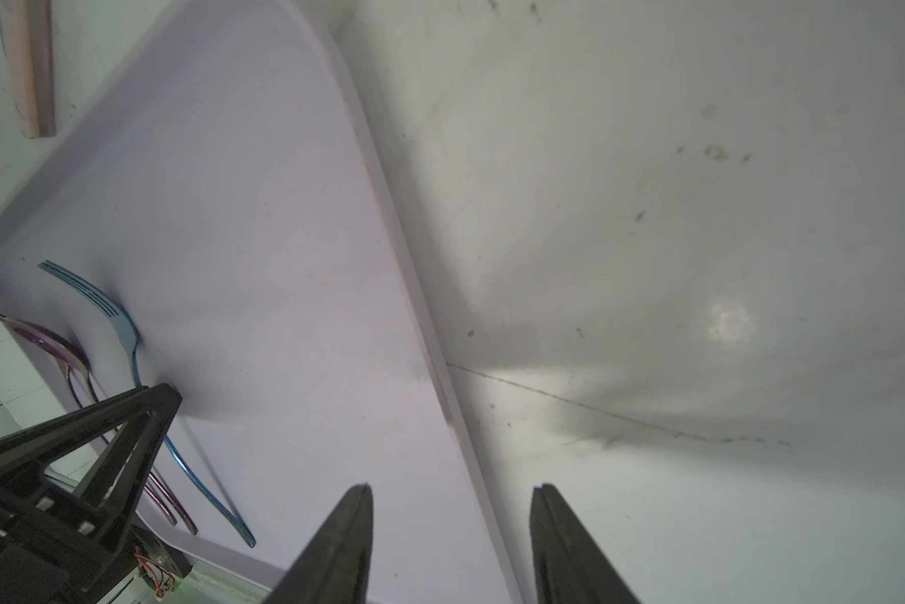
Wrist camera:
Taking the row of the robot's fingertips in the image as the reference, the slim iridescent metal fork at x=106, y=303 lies above it.
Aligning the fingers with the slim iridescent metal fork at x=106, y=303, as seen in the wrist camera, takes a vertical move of 0.4 cm up.
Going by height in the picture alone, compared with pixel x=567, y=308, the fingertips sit lower.
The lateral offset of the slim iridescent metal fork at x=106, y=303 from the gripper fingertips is 19.9 cm to the left.
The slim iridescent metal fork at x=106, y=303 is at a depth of 19.3 cm.
